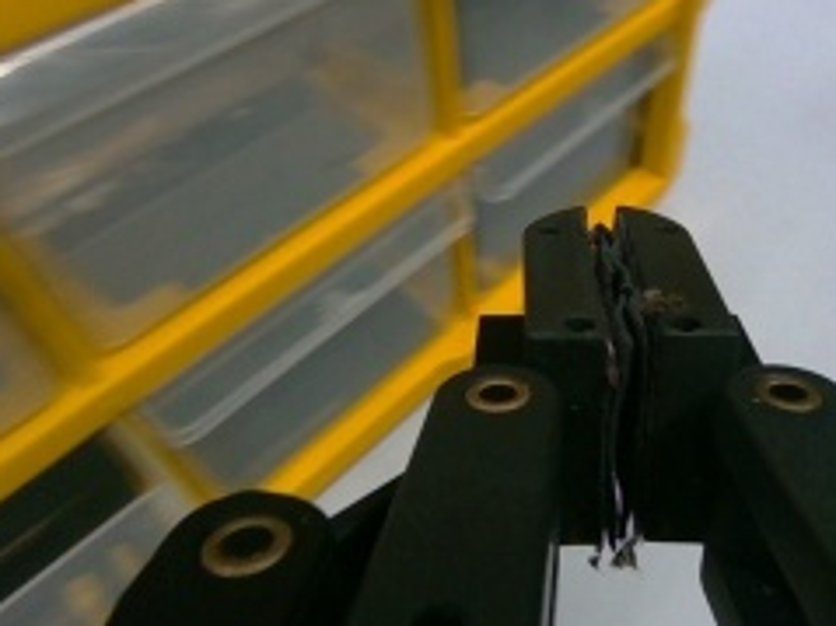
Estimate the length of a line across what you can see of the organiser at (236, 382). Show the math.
Actual size ~ 10.6 cm
Edge pixels: (186, 453), (449, 262)
Apparent size = sqrt((449 - 186)**2 + (453 - 262)**2) = 325 px
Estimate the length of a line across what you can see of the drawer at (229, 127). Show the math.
Actual size ~ 10.9 cm
Edge pixels: (3, 225), (421, 45)
Apparent size = sqrt((421 - 3)**2 + (225 - 45)**2) = 455 px
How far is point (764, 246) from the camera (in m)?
0.366
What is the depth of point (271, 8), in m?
0.157
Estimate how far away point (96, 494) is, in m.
0.188
